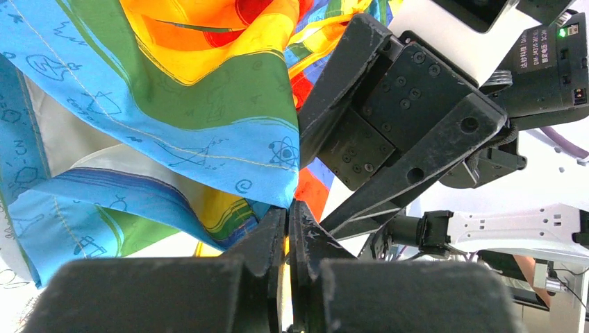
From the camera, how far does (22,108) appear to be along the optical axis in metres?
0.165

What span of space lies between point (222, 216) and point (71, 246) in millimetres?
87

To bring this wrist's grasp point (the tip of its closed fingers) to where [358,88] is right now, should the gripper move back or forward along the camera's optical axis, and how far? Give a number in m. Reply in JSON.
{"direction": "forward", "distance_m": 0.024}

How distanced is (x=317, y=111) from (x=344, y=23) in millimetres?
350

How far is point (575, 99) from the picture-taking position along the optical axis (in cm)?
17.3

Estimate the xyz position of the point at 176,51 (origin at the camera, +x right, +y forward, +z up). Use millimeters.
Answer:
(-95, 235, 94)

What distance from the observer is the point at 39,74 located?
0.147 meters

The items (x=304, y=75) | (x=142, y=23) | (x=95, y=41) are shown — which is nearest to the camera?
(x=95, y=41)

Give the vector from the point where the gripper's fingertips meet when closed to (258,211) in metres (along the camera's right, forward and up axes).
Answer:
(-0.017, 0.002, -0.002)

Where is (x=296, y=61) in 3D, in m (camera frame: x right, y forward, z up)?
(0.001, 0.340, 0.124)

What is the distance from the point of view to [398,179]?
15.0cm

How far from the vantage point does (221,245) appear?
0.168m

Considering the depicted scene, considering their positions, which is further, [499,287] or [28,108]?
[28,108]

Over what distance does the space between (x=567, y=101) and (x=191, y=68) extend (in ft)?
0.820

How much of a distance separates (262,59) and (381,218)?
124 mm

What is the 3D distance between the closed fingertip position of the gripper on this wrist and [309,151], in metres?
0.048

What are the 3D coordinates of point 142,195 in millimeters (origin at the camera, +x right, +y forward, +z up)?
(-89, 173, -15)

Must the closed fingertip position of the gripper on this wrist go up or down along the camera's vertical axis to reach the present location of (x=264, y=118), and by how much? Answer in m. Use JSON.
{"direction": "up", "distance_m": 0.045}

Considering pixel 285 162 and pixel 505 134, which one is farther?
pixel 505 134

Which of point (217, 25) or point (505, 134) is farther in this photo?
point (217, 25)

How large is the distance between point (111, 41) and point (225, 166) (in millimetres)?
103

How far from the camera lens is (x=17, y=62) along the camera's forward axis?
144mm

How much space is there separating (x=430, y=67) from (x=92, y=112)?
0.572 ft

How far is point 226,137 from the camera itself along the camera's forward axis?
15.6 cm

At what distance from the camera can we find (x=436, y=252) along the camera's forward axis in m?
0.565

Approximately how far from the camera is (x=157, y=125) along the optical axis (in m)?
0.170

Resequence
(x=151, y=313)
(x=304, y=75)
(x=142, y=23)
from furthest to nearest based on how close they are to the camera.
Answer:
(x=304, y=75) → (x=142, y=23) → (x=151, y=313)
